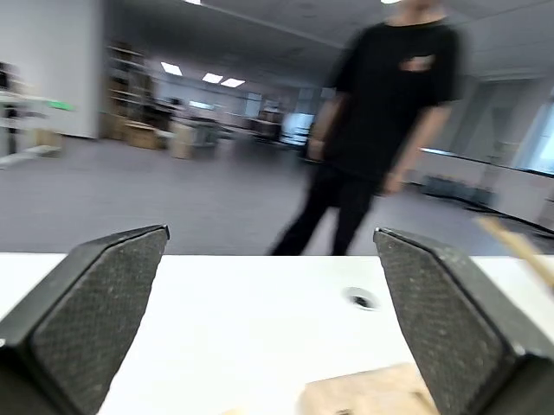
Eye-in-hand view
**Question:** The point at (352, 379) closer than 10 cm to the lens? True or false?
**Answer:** false

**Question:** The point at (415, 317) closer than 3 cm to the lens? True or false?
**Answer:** false

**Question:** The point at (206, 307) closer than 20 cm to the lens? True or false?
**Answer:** false

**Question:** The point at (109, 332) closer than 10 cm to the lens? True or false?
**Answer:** true

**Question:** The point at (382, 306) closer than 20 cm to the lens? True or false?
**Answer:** false

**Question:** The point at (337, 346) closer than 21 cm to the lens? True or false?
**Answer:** false

